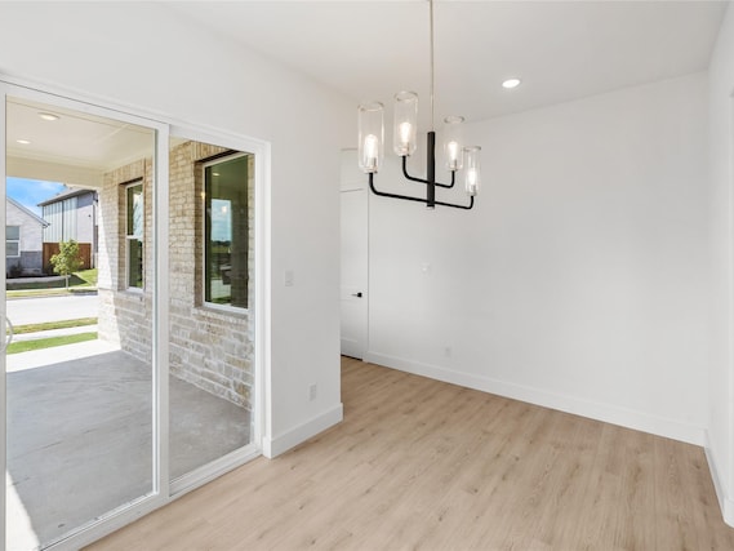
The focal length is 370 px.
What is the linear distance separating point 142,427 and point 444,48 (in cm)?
305

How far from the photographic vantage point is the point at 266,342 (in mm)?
2756

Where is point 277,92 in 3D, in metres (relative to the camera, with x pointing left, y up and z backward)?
(0.63, 1.31, -2.71)

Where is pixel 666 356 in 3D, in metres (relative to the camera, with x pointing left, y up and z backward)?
(-2.42, -0.66, -2.95)

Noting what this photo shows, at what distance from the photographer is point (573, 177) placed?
3.34 m

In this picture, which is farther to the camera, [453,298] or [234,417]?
[453,298]

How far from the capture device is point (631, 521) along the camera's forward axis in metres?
2.02

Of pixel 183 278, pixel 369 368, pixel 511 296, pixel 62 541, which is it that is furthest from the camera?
pixel 369 368

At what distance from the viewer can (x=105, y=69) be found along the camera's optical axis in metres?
1.88

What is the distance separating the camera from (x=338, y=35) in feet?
7.81

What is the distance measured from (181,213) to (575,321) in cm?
334

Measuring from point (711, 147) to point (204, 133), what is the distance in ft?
11.4

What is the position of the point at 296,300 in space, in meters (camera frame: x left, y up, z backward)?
(0.54, -0.19, -2.91)

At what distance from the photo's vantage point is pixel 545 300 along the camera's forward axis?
3537 mm

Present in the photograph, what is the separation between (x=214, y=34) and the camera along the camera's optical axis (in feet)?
7.63

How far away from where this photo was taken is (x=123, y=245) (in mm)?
2204

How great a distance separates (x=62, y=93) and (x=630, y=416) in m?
4.40

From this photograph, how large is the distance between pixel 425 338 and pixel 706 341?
2.52m

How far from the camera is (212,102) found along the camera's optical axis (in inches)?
91.3

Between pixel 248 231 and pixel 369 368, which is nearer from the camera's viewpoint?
pixel 248 231

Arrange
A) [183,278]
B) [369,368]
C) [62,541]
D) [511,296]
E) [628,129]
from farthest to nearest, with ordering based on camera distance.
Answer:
[369,368], [511,296], [628,129], [183,278], [62,541]

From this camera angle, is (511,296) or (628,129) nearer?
(628,129)

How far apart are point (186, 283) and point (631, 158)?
11.7 feet
